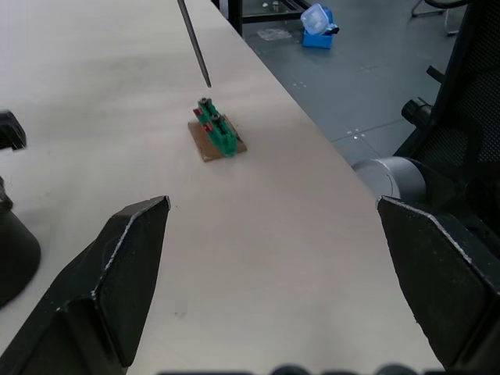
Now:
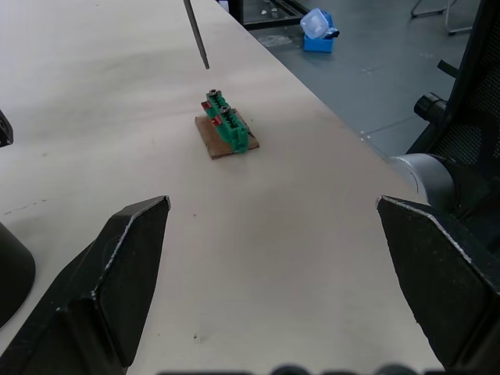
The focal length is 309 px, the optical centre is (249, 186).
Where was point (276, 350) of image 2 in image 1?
[244, 328]
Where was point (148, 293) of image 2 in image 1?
on the gripper
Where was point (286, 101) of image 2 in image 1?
[271, 108]
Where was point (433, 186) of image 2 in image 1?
[406, 188]
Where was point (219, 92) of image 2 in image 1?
[209, 100]
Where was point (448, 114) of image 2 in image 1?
[432, 119]
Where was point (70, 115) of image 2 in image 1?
[72, 114]
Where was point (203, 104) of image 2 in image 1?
[195, 111]
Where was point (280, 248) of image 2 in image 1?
[255, 244]
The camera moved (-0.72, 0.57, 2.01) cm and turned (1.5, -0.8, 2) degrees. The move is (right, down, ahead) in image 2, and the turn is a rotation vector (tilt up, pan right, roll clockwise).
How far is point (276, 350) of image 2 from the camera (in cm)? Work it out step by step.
In image 1: (244, 328)
Lens distortion: small
Without the rotation = (244, 328) rotated by (-1.5, 0.8, -2) degrees = (253, 338)
Shift in x = 253 - 276 = -23 px
Pixels from centre = 253 - 249 = 4 px
Depth = (focal length × move right - pixels from centre × move ahead) / shift = (309 × (-0.72) - 4 × 2.01) / (-23) = (-222.48 - 8.04) / (-23) = -230.52 / (-23) = 10.0 cm
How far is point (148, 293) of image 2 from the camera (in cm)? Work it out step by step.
In image 1: it moves with the camera, so can't triangulate
Estimated depth ≈ 8.0 cm
